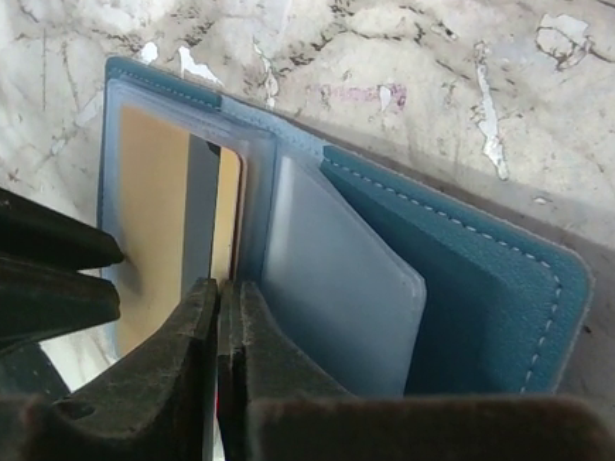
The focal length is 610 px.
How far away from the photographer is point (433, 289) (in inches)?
4.67

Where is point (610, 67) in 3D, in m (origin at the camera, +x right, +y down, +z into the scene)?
(0.045, -0.024, 0.095)

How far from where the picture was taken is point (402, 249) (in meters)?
0.122

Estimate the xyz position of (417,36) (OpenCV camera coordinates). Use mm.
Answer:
(20, -36, 115)

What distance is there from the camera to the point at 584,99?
0.322 feet

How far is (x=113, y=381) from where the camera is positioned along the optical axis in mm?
83

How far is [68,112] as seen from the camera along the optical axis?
22.3 cm

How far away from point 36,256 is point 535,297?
133 millimetres

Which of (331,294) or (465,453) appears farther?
(331,294)

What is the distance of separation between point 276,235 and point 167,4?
0.247ft

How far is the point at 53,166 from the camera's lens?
0.243 meters

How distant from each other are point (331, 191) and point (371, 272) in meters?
0.019

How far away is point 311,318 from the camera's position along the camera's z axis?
0.138 meters

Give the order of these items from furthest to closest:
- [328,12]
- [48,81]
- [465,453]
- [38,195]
[38,195], [48,81], [328,12], [465,453]

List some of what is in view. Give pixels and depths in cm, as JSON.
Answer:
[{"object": "pale grey panel", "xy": [334, 282], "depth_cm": 13.1}]

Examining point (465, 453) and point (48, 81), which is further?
point (48, 81)

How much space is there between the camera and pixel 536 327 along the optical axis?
0.345ft

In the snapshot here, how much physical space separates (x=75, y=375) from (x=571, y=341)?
9.03 inches
